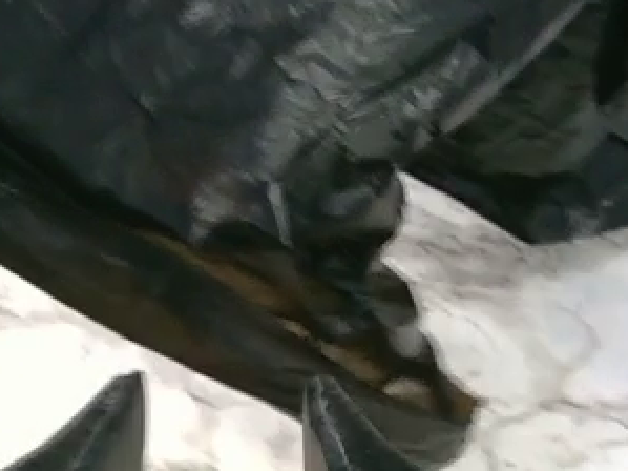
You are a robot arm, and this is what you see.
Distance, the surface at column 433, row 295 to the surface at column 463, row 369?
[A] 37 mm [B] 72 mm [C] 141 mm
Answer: A
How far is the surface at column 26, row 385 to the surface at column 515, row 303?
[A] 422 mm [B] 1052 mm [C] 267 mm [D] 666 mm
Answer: C
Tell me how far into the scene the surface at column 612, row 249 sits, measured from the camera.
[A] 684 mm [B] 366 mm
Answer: B
